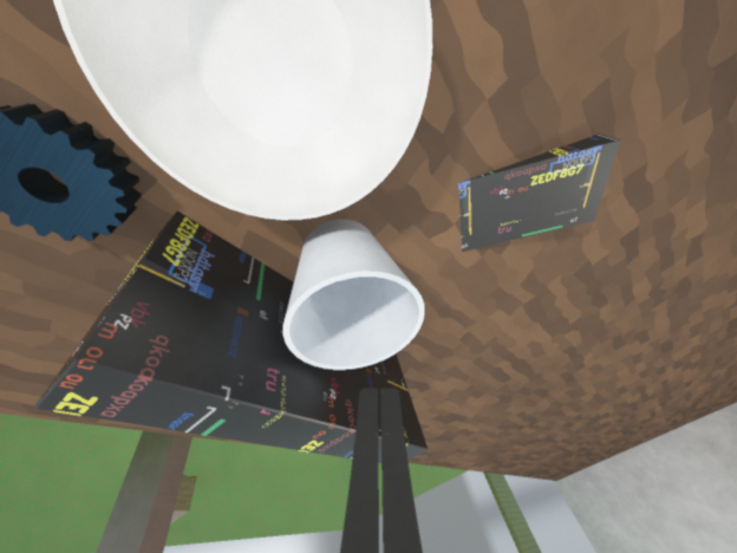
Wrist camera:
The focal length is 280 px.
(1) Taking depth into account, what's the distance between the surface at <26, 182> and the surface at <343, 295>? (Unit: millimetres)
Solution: 173
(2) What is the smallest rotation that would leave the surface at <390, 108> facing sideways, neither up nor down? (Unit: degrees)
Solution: 48
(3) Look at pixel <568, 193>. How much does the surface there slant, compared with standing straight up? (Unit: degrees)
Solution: 80
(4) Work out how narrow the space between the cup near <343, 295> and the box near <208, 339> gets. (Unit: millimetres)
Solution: 4
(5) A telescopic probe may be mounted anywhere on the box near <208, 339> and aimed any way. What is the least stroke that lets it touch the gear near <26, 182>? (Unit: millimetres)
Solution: 16
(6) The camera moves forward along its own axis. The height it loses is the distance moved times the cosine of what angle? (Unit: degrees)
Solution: 40
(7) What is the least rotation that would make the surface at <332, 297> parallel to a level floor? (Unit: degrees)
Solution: 81
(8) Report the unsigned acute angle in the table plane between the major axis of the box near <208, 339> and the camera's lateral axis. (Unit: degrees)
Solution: 49
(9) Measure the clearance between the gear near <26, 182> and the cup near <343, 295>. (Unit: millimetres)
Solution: 91
